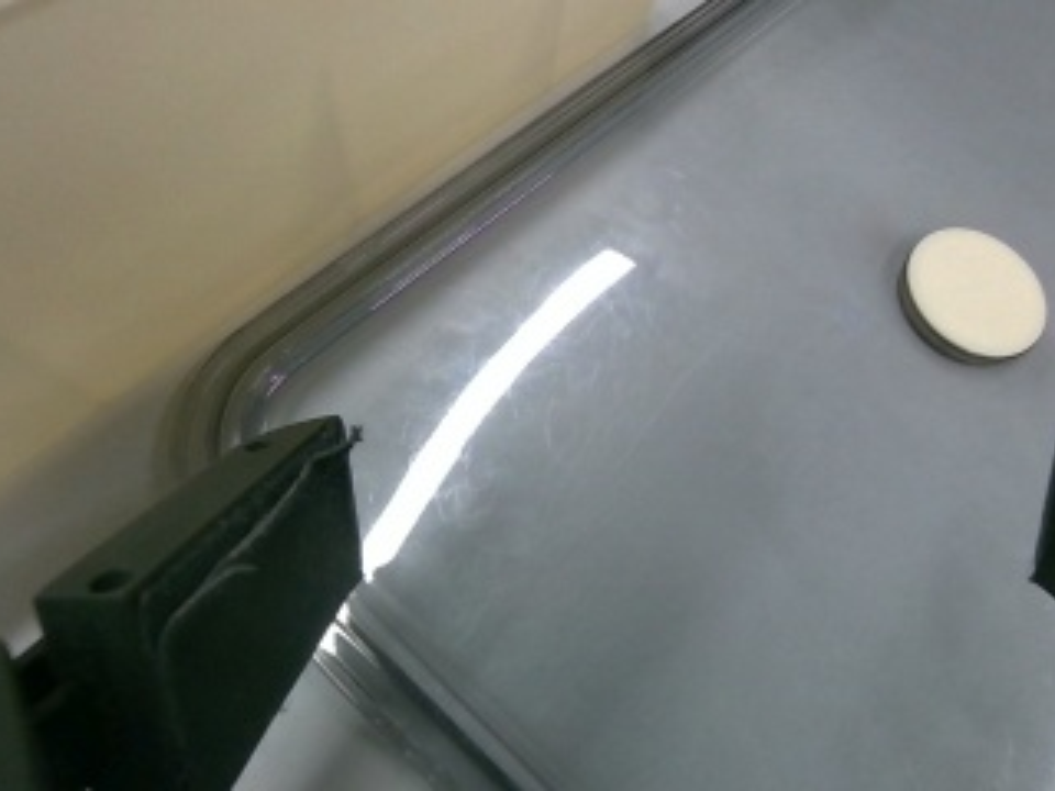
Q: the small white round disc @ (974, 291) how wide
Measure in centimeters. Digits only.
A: 4
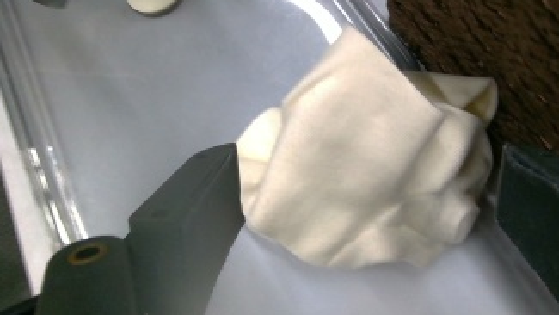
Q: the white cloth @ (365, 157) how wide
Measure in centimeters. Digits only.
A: 10
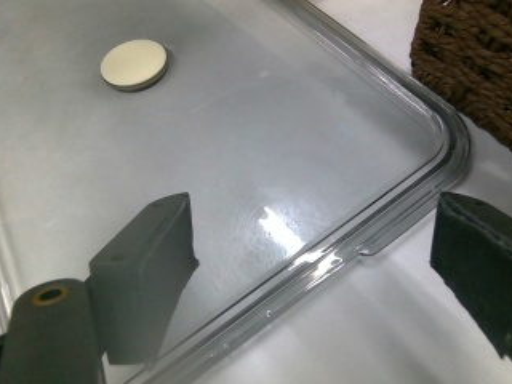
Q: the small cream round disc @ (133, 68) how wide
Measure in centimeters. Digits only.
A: 4
